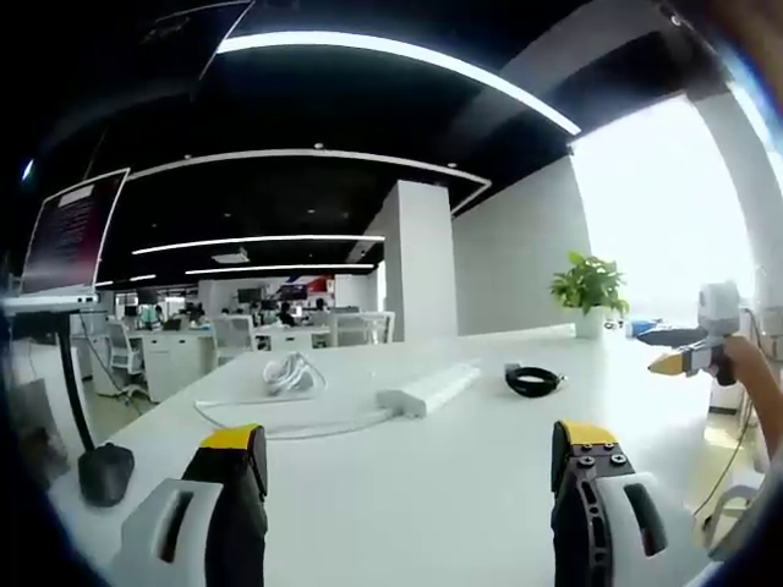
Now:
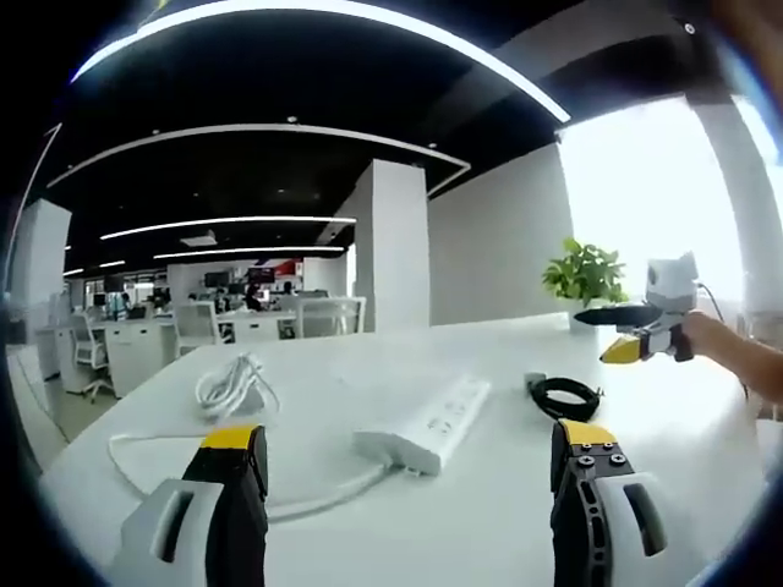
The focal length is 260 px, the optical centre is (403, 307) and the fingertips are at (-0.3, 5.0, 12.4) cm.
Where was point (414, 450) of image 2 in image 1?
[411, 401]
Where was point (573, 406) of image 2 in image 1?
[534, 384]
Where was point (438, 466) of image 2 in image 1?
[426, 409]
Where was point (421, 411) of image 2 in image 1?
[421, 379]
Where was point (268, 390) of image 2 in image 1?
[318, 374]
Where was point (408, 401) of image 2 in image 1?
[414, 376]
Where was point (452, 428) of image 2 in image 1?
[440, 389]
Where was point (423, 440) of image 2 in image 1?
[417, 392]
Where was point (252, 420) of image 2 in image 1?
[303, 395]
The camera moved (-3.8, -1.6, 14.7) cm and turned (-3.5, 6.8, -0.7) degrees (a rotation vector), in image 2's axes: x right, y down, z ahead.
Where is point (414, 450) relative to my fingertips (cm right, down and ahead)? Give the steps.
Same point in image 1: (411, 401)
Lens distortion: too large to triangulate
Estimated depth ≈ 19.4 cm
Right of the camera ≈ 0.9 cm
Down from the camera ≈ 12.0 cm
From the fingertips = (right, down, depth) - fingertips = (0.9, 12.0, 19.4) - (-0.3, 5.0, 12.4) = (1.2, 7.0, 7.0) cm
Is that point where the fingertips would close? no
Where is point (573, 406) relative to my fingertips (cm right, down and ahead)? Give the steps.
Same point in image 1: (534, 384)
Lens distortion: too large to triangulate
Estimated depth ≈ 23.4 cm
Right of the camera ≈ 19.4 cm
Down from the camera ≈ 11.3 cm
From the fingertips = (right, down, depth) - fingertips = (19.4, 11.3, 23.4) - (-0.3, 5.0, 12.4) = (19.7, 6.3, 11.0) cm
Is that point where the fingertips would close? no
